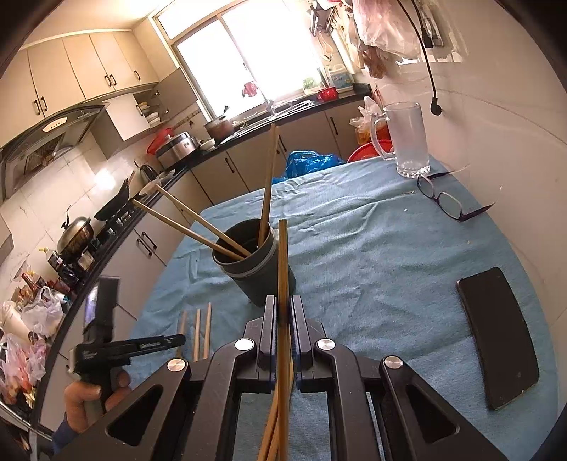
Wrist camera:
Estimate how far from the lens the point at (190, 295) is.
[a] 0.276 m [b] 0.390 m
[b]
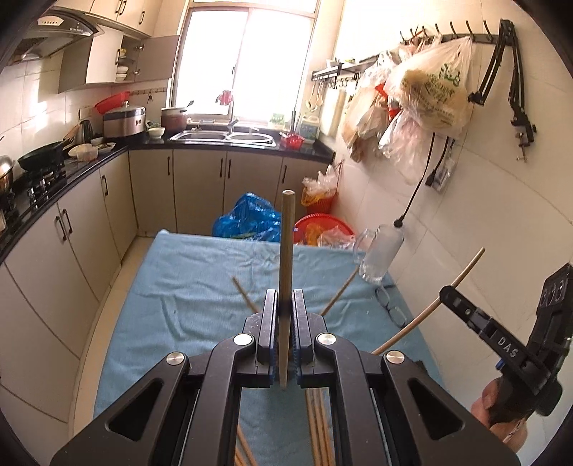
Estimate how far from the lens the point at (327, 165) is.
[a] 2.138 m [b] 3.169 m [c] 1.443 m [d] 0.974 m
[c]
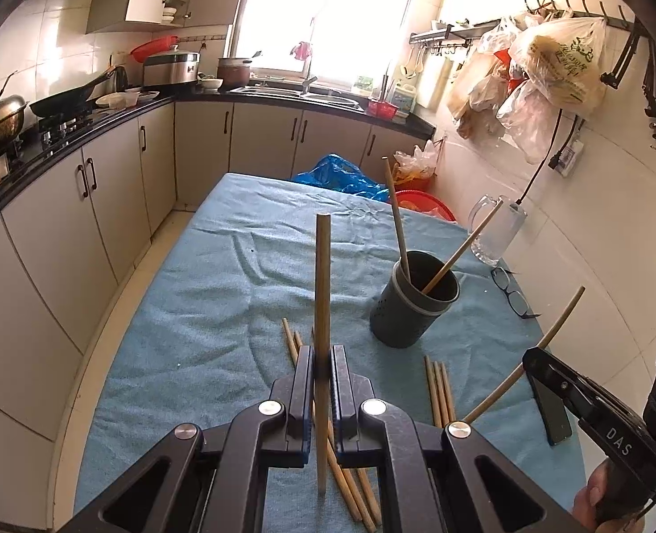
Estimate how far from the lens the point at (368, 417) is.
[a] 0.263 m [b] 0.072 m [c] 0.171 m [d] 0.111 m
[b]
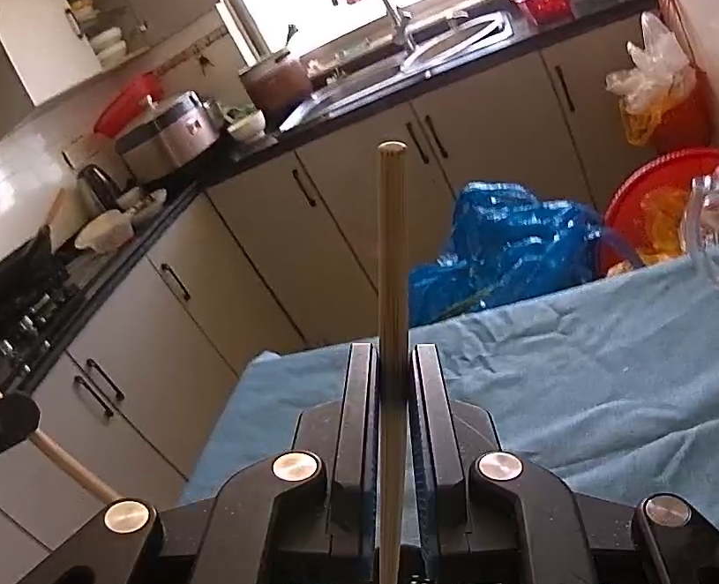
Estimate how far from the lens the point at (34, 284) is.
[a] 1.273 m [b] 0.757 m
[a]
